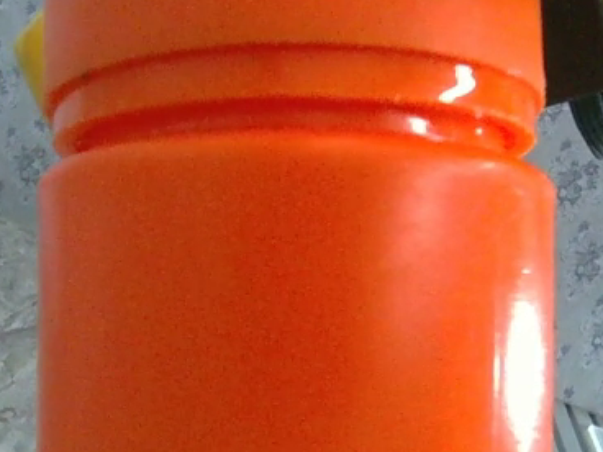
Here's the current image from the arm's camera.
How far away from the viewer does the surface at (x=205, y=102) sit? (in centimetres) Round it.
It's about 5 centimetres away.

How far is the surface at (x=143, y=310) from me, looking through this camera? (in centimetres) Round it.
It's roughly 5 centimetres from the lens.

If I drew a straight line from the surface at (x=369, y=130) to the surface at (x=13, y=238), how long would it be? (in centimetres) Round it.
I get 63 centimetres.

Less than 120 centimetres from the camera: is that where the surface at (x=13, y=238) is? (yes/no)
Yes.

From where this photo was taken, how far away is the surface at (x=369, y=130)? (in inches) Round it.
Roughly 2 inches from the viewpoint.

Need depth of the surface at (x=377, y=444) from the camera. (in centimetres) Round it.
It's roughly 5 centimetres from the lens.

